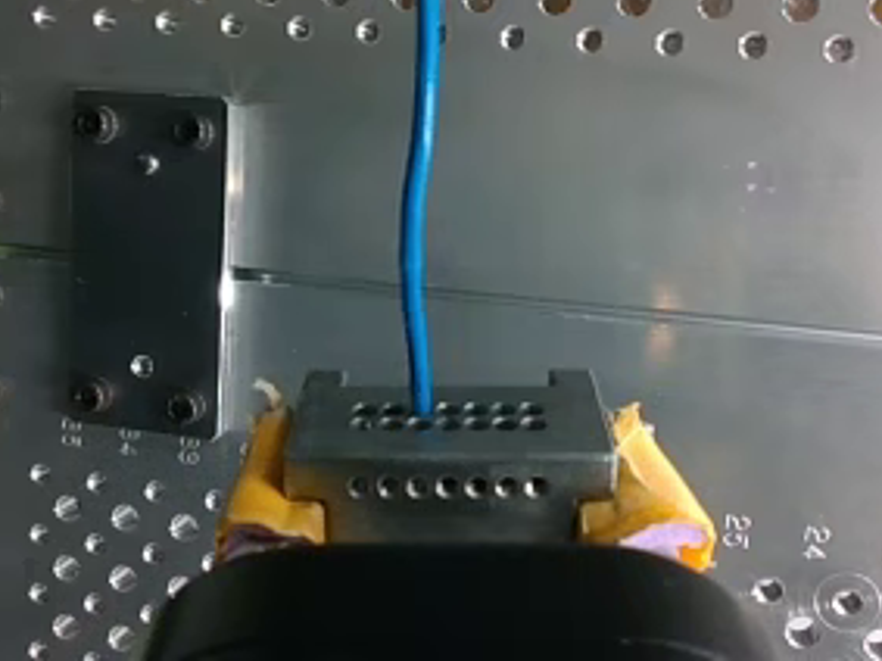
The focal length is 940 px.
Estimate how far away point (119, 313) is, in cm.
28.0
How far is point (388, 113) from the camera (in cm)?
25.8
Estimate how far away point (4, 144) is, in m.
0.28
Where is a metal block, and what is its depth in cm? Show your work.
Position in the image: (148, 138)
Edges: (145, 427), (150, 97)
Size in pixels = √((150 - 145)² + (427 - 97)²) = 330 px
Real size ≈ 9.7 cm
Distance from the camera = focal length · real size / size in pixels = 940 · 9.7 / 330 = 27.6 cm
